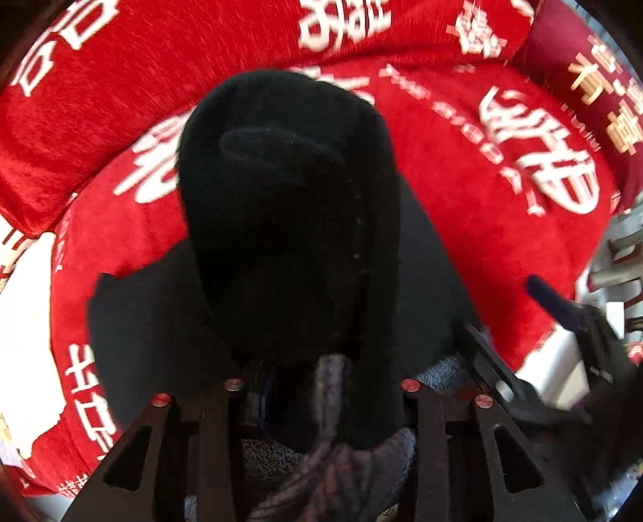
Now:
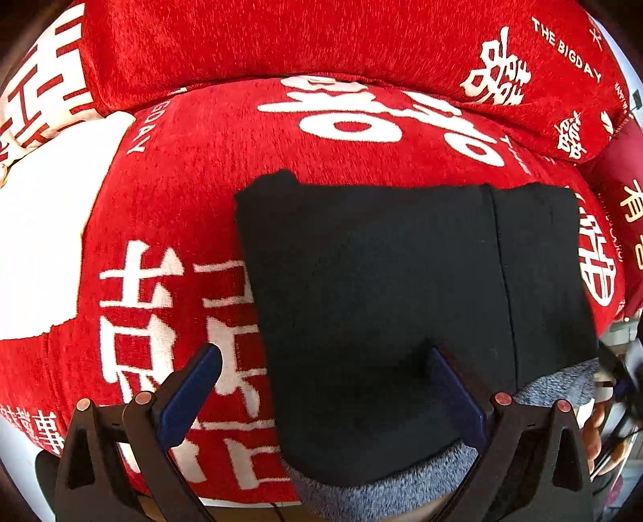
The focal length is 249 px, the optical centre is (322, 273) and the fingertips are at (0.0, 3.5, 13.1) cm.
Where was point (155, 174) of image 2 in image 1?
[69, 290]
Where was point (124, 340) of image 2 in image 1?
[89, 411]
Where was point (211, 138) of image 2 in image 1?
[90, 242]
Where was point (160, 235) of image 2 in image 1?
[80, 336]
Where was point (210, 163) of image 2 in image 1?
[92, 267]
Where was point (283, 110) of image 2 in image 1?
[129, 185]
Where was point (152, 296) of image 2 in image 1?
[89, 379]
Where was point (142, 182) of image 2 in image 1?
[65, 298]
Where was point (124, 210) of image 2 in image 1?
[62, 323]
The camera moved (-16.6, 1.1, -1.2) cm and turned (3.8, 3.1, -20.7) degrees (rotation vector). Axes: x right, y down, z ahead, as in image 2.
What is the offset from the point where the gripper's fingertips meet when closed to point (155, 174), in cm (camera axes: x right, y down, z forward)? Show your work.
In image 1: (69, 290)
Lens distortion: too large to triangulate
Depth by eye ≈ 19.4 cm
Right of the camera ≈ -16.8 cm
Down from the camera ≈ -9.9 cm
Offset = (right, down, depth) - fingertips = (-16.8, -9.9, 19.4) - (0.0, 3.5, 13.1) = (-16.8, -13.4, 6.3) cm
Between the fingers? no
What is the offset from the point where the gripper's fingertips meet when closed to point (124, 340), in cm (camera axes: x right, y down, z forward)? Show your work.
In image 1: (89, 411)
Lens distortion: too large to triangulate
Depth by eye ≈ 14.0 cm
Right of the camera ≈ -15.1 cm
Down from the camera ≈ 5.1 cm
Offset = (right, down, depth) - fingertips = (-15.1, 5.1, 14.0) - (0.0, 3.5, 13.1) = (-15.1, 1.6, 0.9) cm
Between the fingers? no
